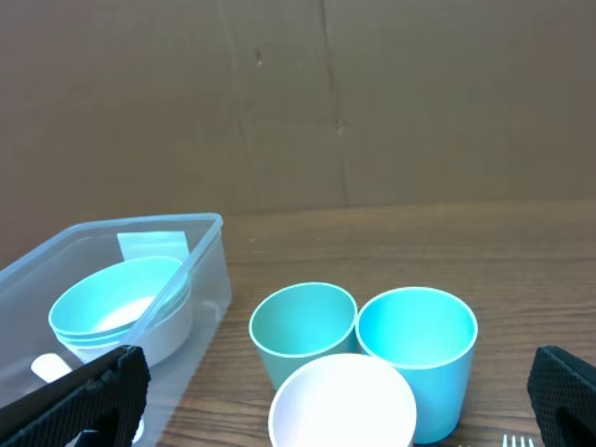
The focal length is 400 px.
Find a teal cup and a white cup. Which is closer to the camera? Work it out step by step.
Teal cup: pixel (417, 328), depth ≈ 29.4 cm
White cup: pixel (343, 404), depth ≈ 21.4 cm
Compare the depths: 21.4 < 29.4
Answer: white cup
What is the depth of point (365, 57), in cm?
53.3
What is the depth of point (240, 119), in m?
0.601
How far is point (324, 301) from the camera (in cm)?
30.9
